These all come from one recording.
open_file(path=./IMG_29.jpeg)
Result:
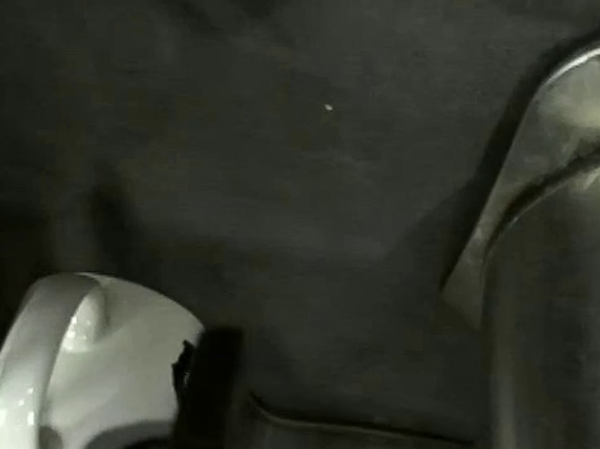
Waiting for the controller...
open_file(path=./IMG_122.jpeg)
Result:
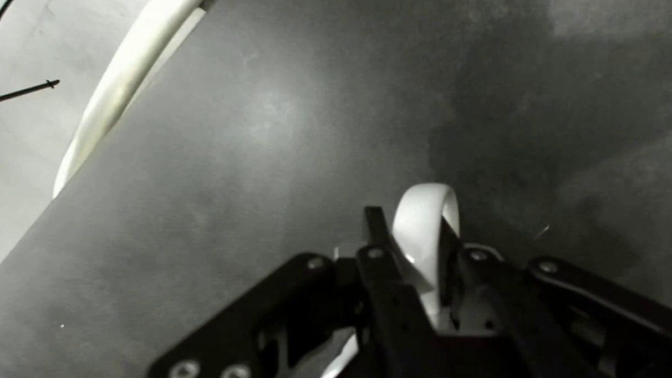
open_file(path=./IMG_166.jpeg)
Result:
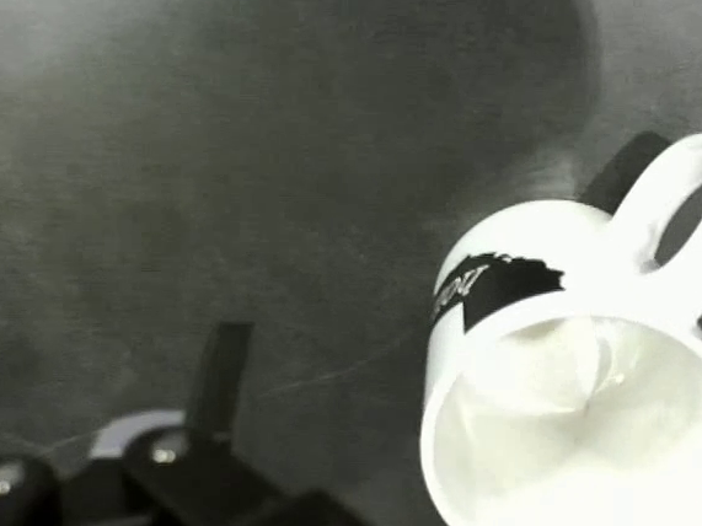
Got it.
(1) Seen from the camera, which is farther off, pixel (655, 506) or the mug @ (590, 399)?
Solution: the mug @ (590, 399)
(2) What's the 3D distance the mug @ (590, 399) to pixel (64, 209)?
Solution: 217mm
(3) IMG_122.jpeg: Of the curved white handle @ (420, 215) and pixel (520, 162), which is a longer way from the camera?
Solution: pixel (520, 162)
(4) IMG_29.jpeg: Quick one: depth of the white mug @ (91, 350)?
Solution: 357mm
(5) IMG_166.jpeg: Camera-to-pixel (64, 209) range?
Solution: 356mm
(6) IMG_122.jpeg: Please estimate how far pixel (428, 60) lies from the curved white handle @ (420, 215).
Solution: 76mm
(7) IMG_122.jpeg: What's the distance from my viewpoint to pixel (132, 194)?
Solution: 264mm
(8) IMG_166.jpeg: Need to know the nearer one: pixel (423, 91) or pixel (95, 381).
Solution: pixel (423, 91)
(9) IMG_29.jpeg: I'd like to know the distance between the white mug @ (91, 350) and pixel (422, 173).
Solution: 147mm
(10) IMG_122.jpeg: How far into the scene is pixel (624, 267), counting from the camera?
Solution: 208mm
